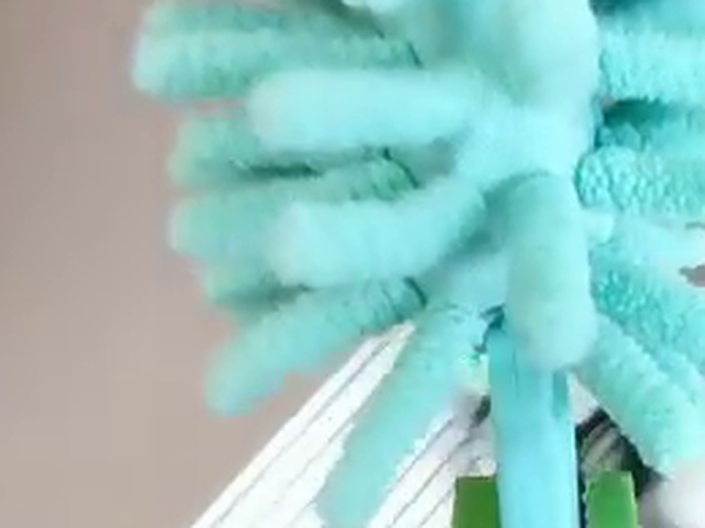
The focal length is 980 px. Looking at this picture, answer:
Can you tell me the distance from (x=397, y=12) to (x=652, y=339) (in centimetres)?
4.9

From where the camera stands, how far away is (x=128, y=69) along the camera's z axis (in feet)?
1.91

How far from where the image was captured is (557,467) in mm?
116

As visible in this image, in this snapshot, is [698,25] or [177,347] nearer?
[698,25]

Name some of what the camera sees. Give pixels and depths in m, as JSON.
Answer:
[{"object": "fluffy teal duster", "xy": [494, 44], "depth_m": 0.100}]

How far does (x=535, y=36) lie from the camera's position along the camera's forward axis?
9.8 cm

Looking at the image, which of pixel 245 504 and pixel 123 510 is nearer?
pixel 123 510

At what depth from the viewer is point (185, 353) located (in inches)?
25.17

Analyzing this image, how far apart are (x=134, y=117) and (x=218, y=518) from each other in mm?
394

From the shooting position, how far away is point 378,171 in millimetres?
108

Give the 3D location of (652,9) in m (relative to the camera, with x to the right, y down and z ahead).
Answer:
(0.034, -0.030, 0.109)

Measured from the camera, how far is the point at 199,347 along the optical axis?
64.4 cm

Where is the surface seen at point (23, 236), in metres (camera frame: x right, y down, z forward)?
(-0.199, -0.017, 0.571)

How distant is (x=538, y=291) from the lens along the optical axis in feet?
0.33

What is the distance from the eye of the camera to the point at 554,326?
3.87 inches

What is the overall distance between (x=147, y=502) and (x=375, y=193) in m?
0.58

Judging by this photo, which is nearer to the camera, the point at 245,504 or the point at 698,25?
the point at 698,25
